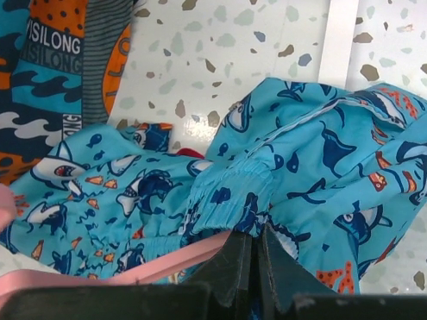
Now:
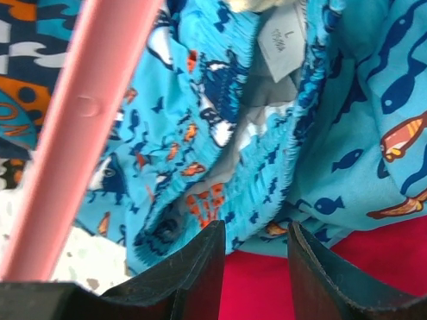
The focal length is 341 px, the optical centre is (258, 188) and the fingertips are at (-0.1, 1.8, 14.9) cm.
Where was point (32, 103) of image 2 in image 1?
[6, 167]
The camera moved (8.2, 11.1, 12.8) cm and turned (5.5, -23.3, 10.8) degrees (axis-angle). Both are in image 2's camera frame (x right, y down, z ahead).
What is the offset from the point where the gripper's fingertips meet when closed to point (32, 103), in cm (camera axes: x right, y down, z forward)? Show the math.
In image 1: (6, 167)
Lens distortion: small
With the camera's turn undone = (6, 167) rotated by (-5.5, 23.3, -10.8) degrees = (180, 229)
Parallax in x = 180 - 32 = 148 px
Pixels from centre = 180 - 258 = -78 px
Depth = (focal length × move right - pixels from centre × move ahead) / parallax = (341 × 8.2 - (-78) × 12.8) / 148 = (2796.2 - (-998.4)) / 148 = 3794.6 / 148 = 25.6 cm
Right of the camera ≈ -17.2 cm
Down from the camera ≈ -6.5 cm
Offset = (right, down, depth) - fingertips = (-17.2, -6.5, 25.6) - (-0.1, 1.8, 14.9) = (-17.1, -8.3, 10.7) cm
Between the fingers? no
